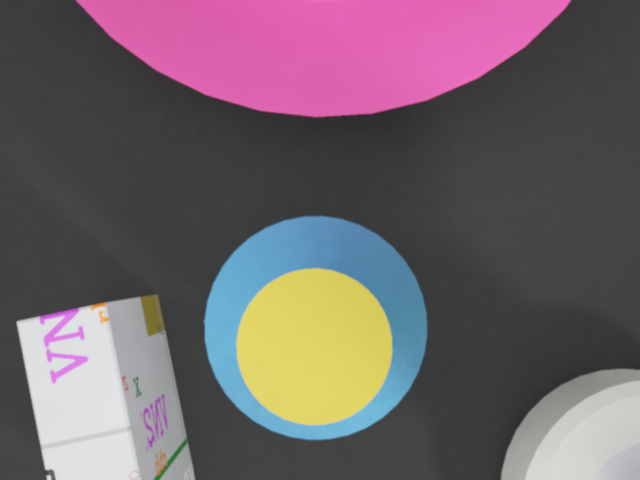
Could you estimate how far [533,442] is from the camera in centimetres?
25.5

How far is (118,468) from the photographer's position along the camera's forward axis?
0.689 feet

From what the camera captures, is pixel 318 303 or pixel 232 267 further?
pixel 232 267

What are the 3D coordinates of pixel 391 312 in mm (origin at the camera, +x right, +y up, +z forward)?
(16, -16, 162)

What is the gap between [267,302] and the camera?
137mm

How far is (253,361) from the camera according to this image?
0.136 m

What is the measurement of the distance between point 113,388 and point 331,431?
0.074 m

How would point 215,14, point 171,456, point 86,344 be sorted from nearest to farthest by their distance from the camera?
point 86,344
point 171,456
point 215,14

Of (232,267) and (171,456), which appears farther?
(171,456)

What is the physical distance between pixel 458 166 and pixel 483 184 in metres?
0.012

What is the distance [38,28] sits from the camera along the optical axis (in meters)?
0.286

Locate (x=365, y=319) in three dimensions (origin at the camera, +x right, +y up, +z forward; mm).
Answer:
(9, -15, 137)

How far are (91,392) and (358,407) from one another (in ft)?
0.351

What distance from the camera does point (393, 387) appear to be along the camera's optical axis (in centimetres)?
17.1

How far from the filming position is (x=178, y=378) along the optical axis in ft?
0.920

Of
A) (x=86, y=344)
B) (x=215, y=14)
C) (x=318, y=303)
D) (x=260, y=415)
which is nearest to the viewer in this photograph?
(x=318, y=303)

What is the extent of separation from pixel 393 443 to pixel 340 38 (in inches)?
6.29

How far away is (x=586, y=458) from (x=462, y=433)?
5.0cm

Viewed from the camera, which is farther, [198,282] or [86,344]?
[198,282]

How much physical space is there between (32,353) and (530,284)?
0.604 feet

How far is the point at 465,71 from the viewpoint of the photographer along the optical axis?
0.261 metres

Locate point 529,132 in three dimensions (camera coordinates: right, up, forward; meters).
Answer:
(0.084, 0.043, 0.284)

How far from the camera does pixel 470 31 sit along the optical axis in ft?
0.879
